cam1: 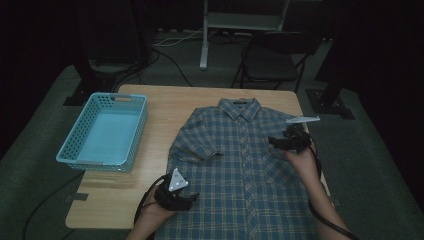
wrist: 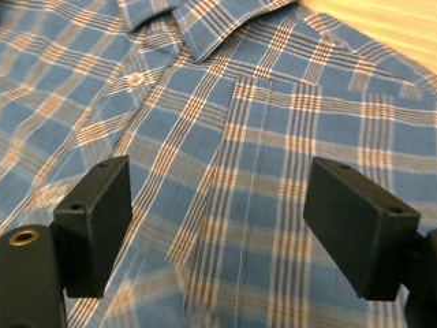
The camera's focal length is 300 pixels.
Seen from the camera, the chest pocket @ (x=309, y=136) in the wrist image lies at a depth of 8.1 inches.
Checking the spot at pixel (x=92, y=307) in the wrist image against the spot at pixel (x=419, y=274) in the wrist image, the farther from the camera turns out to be the spot at pixel (x=92, y=307) in the wrist image.
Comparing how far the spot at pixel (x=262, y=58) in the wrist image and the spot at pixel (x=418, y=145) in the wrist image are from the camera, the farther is the spot at pixel (x=262, y=58) in the wrist image.
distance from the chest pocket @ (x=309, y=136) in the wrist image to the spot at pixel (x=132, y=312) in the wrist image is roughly 6.0 inches
